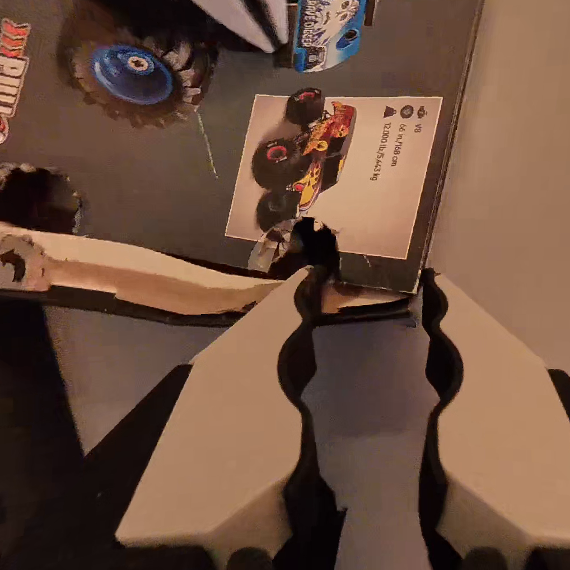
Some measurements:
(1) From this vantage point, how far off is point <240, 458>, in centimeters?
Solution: Looking through the camera, point <240, 458> is about 7.4 centimeters away.
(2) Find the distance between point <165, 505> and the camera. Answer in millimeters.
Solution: The depth of point <165, 505> is 68 millimeters.
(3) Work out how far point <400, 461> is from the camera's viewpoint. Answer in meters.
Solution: The distance between the lens and point <400, 461> is 0.182 meters.
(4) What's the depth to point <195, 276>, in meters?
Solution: Along the camera's viewing axis, point <195, 276> is 0.159 meters out.
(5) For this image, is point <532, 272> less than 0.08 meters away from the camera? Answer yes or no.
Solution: no
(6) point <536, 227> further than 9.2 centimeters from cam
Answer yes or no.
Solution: yes
